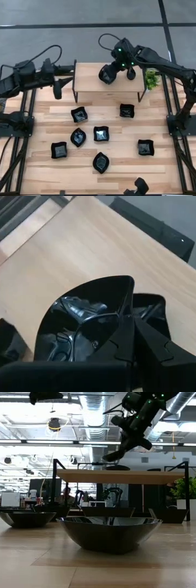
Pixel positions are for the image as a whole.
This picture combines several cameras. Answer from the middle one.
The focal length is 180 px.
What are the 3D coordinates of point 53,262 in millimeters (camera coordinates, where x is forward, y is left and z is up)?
(239, 57, 42)

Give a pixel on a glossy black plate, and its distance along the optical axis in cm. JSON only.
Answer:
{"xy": [85, 321], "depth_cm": 13.8}

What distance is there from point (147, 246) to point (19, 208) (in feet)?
1.467

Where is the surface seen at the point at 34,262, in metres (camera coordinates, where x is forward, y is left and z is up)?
(0.248, 0.085, 0.043)

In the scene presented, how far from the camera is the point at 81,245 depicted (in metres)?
0.233

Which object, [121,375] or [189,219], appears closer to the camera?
[121,375]

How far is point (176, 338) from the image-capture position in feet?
0.548

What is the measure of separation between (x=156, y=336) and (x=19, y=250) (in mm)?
244

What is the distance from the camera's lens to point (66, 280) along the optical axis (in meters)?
0.225

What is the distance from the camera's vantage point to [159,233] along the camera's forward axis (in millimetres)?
764

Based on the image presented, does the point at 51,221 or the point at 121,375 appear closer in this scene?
the point at 121,375

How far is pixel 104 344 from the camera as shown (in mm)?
70

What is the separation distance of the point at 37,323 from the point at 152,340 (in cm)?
17.5

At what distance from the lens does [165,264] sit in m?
0.193

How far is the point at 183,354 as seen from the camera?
0.059 metres

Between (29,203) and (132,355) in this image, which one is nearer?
(132,355)

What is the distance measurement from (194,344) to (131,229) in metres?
0.152

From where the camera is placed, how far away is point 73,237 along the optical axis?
241 mm
